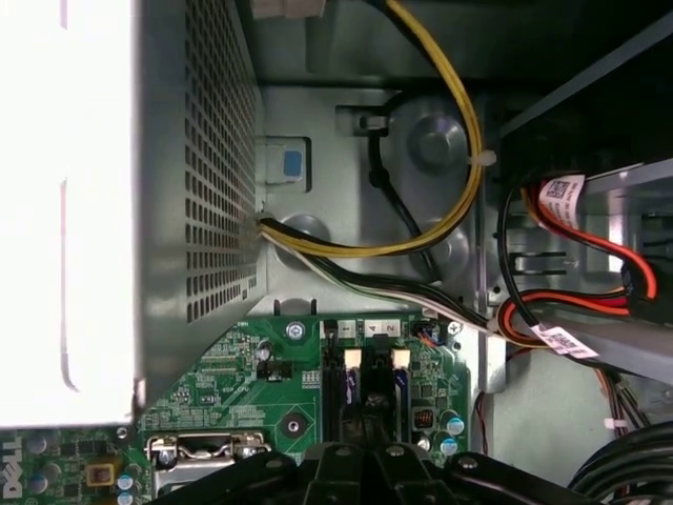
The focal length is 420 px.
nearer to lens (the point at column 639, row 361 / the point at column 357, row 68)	point at column 639, row 361
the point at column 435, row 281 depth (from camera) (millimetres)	199
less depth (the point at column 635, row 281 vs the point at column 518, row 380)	point at column 635, row 281
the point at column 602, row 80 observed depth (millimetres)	130
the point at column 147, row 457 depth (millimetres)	181
